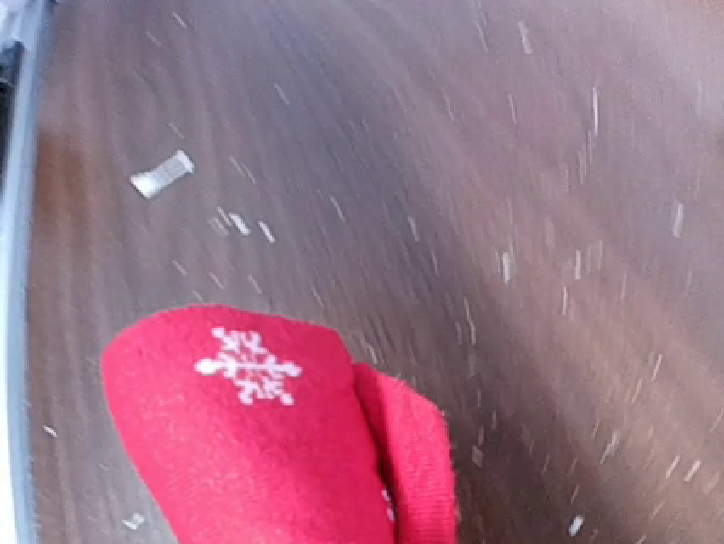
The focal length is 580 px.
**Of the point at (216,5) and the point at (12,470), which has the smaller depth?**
point at (12,470)

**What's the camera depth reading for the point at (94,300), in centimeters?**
25.3

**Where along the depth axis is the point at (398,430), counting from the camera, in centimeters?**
9.6

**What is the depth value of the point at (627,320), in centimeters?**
18.4

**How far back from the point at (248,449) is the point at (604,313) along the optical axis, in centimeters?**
11.0

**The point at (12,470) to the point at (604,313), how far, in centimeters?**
25.3

